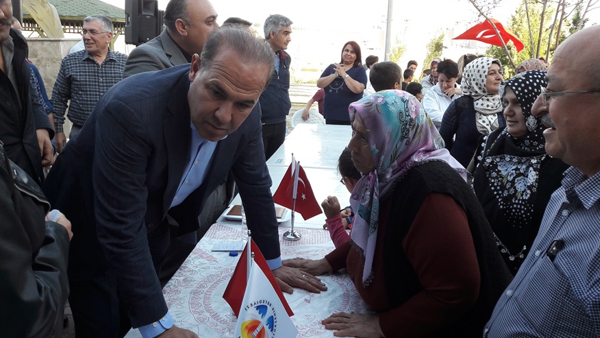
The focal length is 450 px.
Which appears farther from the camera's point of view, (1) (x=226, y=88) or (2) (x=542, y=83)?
(2) (x=542, y=83)

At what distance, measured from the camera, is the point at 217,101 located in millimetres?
1442

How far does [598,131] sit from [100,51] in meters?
4.54

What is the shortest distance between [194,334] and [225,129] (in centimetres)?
64

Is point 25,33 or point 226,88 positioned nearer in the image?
point 226,88

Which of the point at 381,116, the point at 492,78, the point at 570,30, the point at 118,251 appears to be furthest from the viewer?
the point at 570,30

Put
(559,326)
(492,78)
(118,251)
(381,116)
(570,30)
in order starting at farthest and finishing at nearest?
(570,30) > (492,78) > (381,116) > (118,251) > (559,326)

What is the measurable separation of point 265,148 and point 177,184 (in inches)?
135

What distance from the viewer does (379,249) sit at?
1592 mm

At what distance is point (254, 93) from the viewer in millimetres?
1458

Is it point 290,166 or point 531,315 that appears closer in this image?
point 531,315

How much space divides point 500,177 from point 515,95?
45 cm

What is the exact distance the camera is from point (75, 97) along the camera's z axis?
14.6ft

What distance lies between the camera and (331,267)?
1.89 m

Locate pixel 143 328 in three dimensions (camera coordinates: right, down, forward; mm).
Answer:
(-458, 465, 1323)

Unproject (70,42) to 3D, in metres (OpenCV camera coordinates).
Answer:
(-3.99, -2.19, 7.83)

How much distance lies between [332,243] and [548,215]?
1034mm

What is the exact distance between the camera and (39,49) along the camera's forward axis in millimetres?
7484

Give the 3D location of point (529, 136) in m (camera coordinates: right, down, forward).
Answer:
(1.15, -0.16, 2.26)

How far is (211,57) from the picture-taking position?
1.44 meters

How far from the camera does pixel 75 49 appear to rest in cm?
508

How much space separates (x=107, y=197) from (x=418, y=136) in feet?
3.53

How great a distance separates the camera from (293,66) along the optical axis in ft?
87.6
